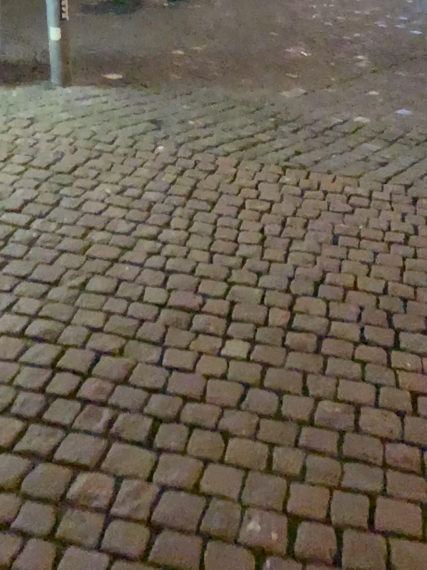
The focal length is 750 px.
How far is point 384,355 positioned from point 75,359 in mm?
908

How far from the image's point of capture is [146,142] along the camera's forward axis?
3764 millimetres

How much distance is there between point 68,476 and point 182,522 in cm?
29

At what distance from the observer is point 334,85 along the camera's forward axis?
4.97 m

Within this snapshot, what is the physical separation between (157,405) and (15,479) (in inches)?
16.9

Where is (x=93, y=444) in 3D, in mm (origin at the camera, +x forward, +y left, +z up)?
(1813, 291, -387)

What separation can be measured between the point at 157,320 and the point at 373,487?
2.88ft

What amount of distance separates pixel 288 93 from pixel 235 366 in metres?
2.99

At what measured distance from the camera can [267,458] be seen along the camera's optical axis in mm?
1813

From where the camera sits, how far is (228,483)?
5.66 ft

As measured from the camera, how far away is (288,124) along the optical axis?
4.21 metres

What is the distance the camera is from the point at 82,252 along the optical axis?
8.76 ft

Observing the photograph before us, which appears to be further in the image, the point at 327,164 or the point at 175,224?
the point at 327,164

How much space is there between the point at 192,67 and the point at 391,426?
360cm

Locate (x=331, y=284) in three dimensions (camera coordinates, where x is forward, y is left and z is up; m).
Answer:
(2.62, -0.41, 0.00)

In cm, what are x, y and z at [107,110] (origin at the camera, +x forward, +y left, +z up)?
(413, 57, 93)

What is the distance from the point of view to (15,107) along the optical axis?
4.01 metres

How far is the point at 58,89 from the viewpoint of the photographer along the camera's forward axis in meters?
4.34

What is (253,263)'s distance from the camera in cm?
272
